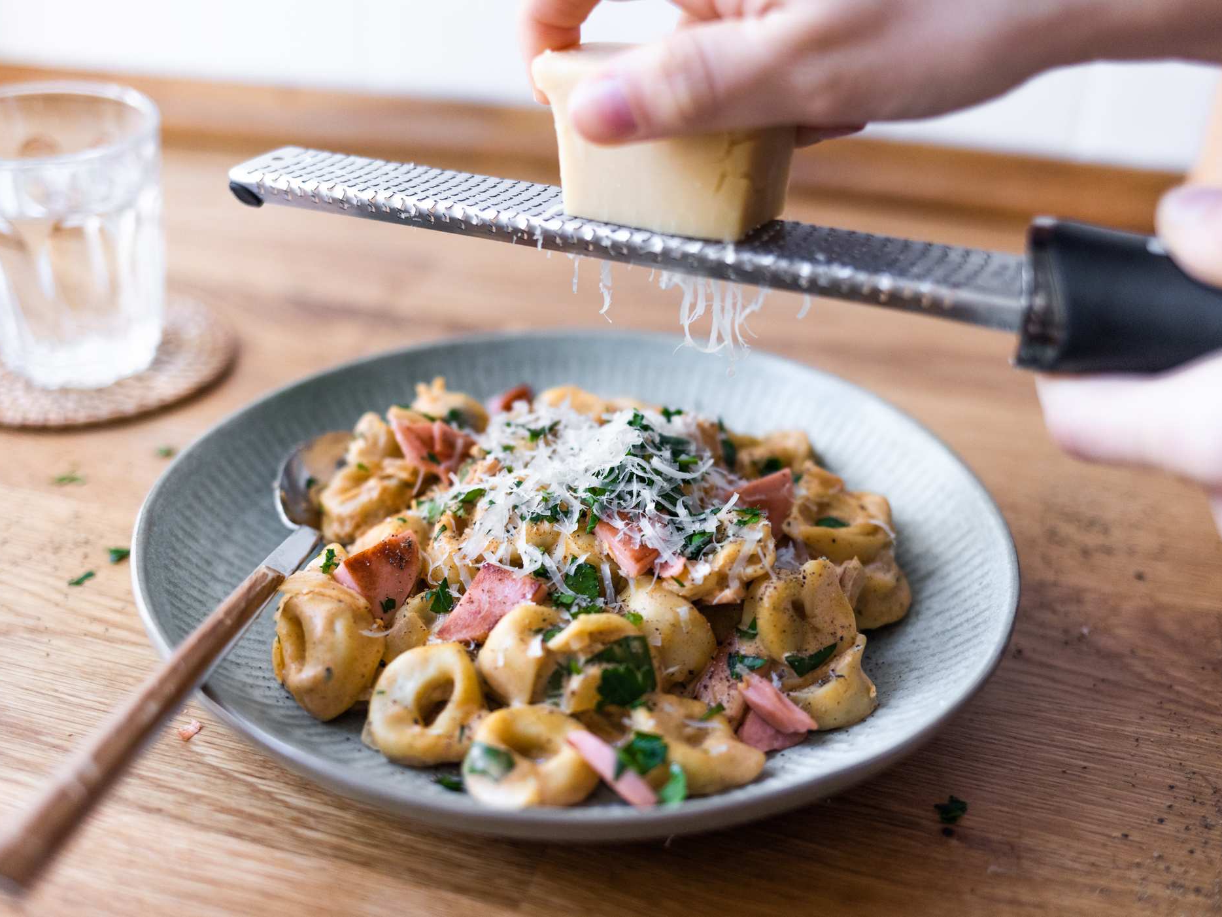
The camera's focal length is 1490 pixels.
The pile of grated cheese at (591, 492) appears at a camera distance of 17.0 inches.
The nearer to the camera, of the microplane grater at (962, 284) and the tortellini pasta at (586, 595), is the microplane grater.
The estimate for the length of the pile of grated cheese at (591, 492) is 3.7 inches.
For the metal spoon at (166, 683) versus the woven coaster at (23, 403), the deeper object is the woven coaster.
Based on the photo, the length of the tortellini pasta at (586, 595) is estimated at 7.0 inches.
